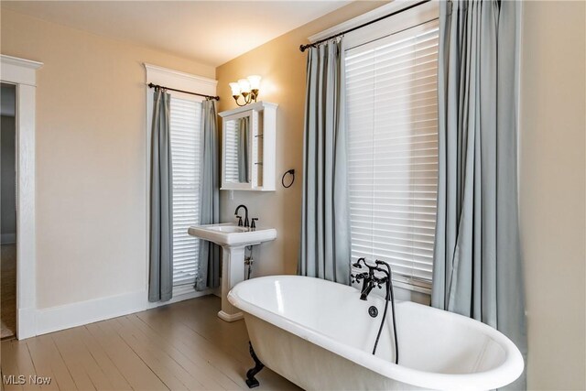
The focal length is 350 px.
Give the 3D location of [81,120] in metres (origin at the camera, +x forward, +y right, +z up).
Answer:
(3.37, -2.02, 0.72)

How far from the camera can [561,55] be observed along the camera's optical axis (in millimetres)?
1768

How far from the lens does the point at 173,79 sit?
155 inches

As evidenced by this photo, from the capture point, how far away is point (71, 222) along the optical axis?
334cm

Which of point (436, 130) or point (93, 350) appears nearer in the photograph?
point (436, 130)

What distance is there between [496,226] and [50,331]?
3710 mm

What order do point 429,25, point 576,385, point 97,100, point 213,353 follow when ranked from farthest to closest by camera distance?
point 97,100
point 213,353
point 429,25
point 576,385

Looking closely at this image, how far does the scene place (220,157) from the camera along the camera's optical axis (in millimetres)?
4258

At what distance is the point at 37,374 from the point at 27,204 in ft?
4.64

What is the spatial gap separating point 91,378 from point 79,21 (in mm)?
2961

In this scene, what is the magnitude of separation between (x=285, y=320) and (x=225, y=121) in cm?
262

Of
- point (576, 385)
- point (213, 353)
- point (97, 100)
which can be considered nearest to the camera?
point (576, 385)

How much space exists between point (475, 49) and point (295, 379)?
7.00 ft

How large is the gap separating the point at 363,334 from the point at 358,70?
1.94m

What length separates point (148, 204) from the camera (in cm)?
381

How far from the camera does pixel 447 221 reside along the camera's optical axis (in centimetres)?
210

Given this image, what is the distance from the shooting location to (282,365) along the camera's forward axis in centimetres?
210

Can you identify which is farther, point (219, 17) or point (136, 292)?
point (136, 292)

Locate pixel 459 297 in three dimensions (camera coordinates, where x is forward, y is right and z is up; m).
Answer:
(2.02, 0.95, -0.58)

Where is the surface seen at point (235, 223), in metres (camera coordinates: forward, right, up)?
(4.03, -0.65, -0.32)

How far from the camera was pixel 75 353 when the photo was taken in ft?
9.18

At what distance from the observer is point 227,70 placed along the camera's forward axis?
4164 mm

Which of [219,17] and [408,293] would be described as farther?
[219,17]
